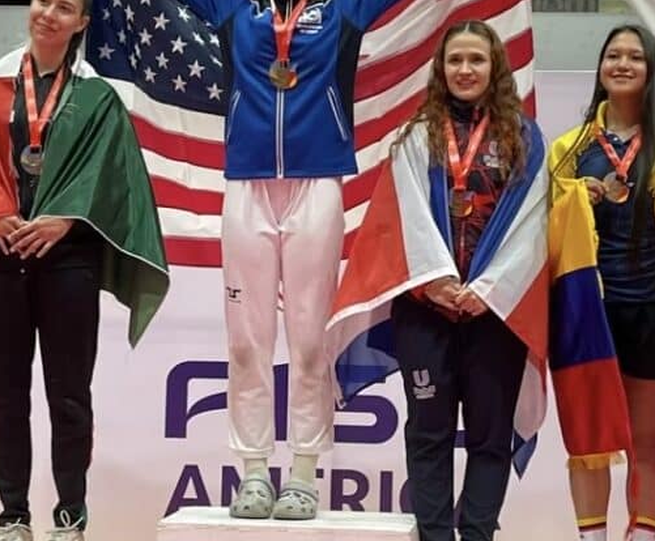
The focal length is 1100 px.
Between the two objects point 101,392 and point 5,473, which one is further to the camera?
point 101,392

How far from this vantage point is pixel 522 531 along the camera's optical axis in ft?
12.0

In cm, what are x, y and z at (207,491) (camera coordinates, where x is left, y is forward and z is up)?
(41, 375, -76)

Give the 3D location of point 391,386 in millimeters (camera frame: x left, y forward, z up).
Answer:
(-215, 3680, -389)

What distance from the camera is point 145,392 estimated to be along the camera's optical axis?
3.80 metres

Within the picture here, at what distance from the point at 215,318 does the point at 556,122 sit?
1329mm

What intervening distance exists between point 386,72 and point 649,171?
41.1 inches

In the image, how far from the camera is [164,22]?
3.36 meters

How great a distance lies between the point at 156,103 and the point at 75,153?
1011 millimetres

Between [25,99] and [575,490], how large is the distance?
1.66 m

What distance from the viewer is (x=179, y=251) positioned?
3.77 metres

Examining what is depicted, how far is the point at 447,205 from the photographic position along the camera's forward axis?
2580 millimetres

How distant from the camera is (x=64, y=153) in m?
2.66

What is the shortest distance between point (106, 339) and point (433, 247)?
1.66 m

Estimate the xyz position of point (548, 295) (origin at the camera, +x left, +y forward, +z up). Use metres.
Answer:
(-0.53, 2.61, -0.06)

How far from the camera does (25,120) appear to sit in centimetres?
270

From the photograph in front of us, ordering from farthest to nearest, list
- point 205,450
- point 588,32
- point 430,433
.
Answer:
point 588,32, point 205,450, point 430,433

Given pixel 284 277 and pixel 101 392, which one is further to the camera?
pixel 101 392

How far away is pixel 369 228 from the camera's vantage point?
8.72 ft

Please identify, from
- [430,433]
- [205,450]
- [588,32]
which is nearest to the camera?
[430,433]

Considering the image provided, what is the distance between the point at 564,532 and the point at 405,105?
1.51 metres

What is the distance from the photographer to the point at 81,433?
2684 millimetres

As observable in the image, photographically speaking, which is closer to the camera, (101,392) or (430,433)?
(430,433)
